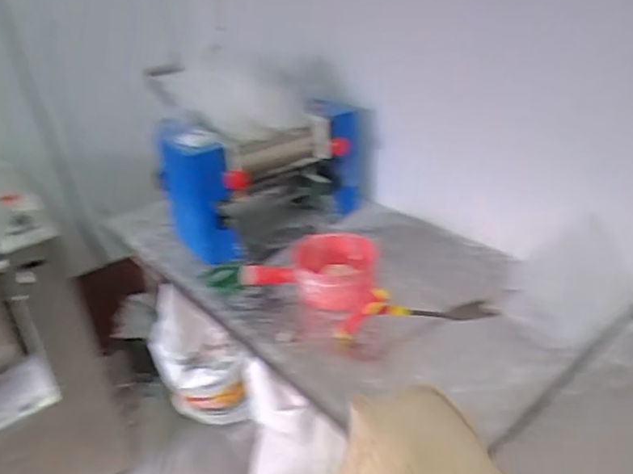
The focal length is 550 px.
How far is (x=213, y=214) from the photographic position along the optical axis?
49.45 inches

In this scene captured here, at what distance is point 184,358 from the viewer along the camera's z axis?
4.621ft

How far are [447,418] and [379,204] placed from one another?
108.6cm

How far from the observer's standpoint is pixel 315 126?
51.34 inches

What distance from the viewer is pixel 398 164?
1.366 meters

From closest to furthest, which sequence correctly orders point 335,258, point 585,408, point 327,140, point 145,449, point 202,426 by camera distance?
point 585,408 < point 335,258 < point 327,140 < point 202,426 < point 145,449

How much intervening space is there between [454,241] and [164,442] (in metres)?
1.215

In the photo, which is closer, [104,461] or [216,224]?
[216,224]

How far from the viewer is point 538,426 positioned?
2.766 feet

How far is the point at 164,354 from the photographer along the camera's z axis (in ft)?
4.682

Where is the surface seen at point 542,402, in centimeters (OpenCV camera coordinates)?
(36.0, 26.3, 88.1)

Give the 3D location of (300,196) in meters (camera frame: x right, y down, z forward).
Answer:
(-0.043, -0.107, 1.439)

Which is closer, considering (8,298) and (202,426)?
(8,298)

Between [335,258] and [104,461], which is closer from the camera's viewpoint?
[335,258]

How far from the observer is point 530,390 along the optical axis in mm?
887

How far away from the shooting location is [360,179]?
139.7cm

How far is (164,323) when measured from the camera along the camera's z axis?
149.9 cm

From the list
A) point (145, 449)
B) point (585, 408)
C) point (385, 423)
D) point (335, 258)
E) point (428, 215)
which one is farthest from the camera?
point (145, 449)

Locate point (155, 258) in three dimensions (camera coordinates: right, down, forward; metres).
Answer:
(-0.395, 0.053, 1.338)

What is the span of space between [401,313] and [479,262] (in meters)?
0.251

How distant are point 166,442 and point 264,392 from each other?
745mm

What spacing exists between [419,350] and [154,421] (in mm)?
1164

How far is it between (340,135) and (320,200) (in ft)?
0.654
